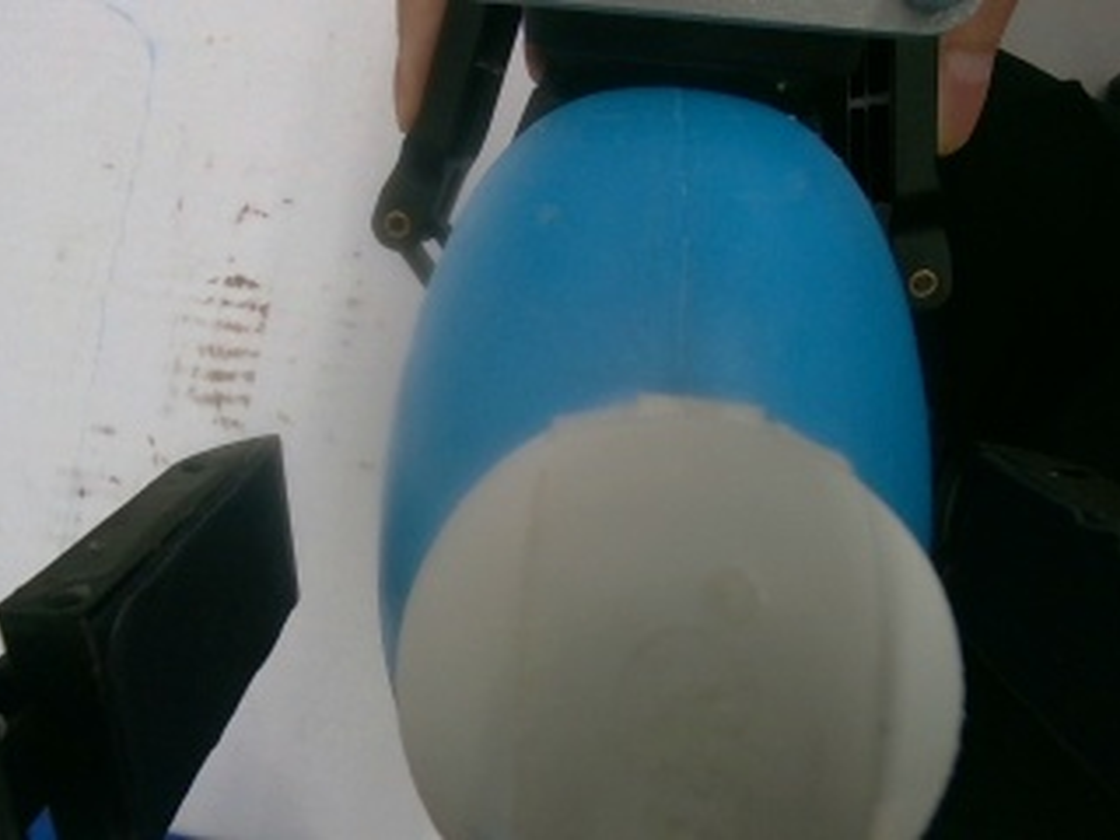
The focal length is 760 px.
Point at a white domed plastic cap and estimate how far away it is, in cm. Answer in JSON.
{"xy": [680, 659], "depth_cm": 4.9}
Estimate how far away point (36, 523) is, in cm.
35.8
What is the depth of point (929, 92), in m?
0.105
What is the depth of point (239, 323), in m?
0.356
